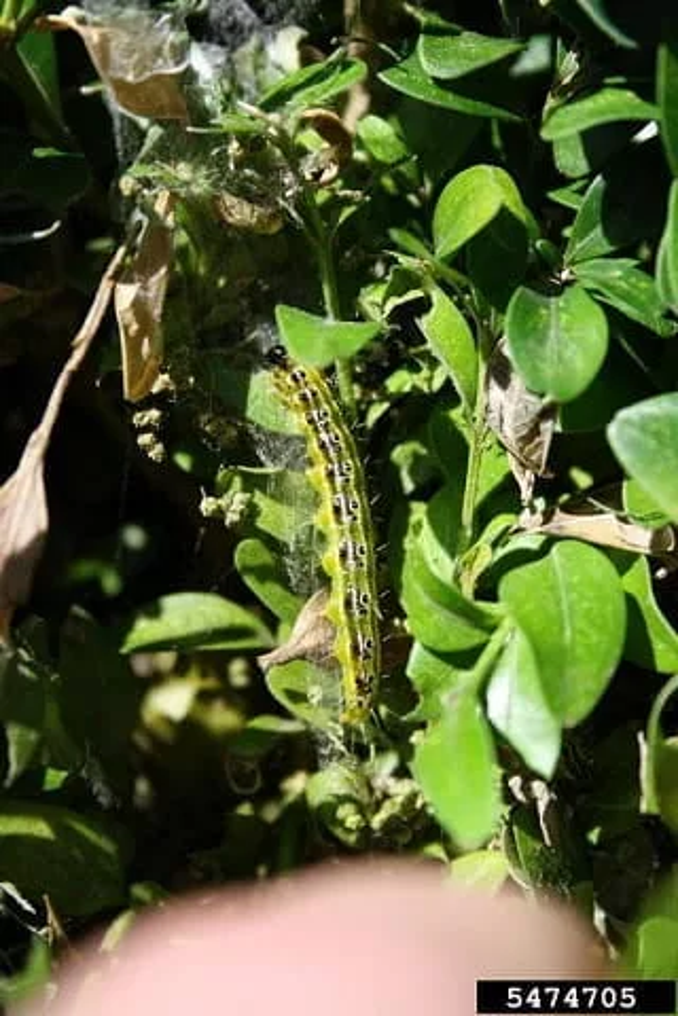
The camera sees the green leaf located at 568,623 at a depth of 21.7 centimeters.
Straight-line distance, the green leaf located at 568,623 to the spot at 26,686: 6.1 centimeters.
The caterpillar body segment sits 25.0 centimeters from the camera.
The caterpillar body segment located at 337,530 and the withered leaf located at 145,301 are 2.8 centimeters apart.
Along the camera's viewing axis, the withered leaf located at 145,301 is 24.5 centimeters out.
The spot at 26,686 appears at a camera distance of 25.3 centimeters.
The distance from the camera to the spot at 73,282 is 26.2 centimeters.
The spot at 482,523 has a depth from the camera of 24.4 centimeters.
